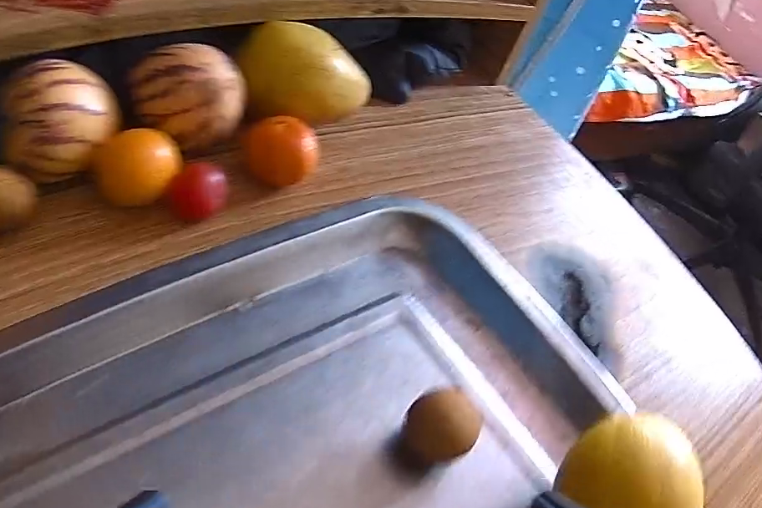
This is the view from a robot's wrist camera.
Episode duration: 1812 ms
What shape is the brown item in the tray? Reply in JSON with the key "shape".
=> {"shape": "round"}
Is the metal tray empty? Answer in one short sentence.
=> No, the tray has a round brown item in it.
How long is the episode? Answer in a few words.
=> 1812 ms
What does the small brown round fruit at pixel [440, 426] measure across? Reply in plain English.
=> Edge to edge, the small brown round fruit at pixel [440, 426] spans 2.9 centimeters.
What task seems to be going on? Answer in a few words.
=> Moving fruit with a gripper
